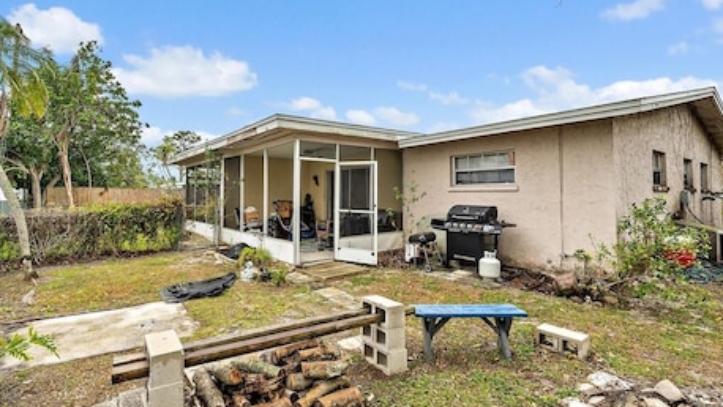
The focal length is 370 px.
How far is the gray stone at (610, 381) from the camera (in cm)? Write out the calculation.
Edge pixels: (589, 374), (628, 390)
True span ≈ 30.9 cm
Apparent span = √((628 - 589)² + (390 - 374)²) = 42 px
Distance from the camera = focal length · true span / apparent span = 370 · 30.9 / 42 = 272.2 cm
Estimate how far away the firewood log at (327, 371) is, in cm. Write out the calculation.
Edge pixels: (300, 371), (346, 369)
True span ≈ 30.8 cm
Apparent span = √((346 - 300)² + (371 - 369)²) = 46 px
Distance from the camera = focal length · true span / apparent span = 370 · 30.8 / 46 = 247.7 cm
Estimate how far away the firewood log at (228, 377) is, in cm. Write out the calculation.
Edge pixels: (211, 376), (243, 376)
True span ≈ 20.8 cm
Apparent span = 243 - 211 = 32 px
Distance from the camera = focal length · true span / apparent span = 370 · 20.8 / 32 = 240.5 cm
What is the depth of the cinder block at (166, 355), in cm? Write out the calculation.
Edge pixels: (164, 330), (164, 385)
True span ≈ 30.8 cm
Apparent span = 385 - 330 = 55 px
Distance from the camera = focal length · true span / apparent span = 370 · 30.8 / 55 = 207.2 cm
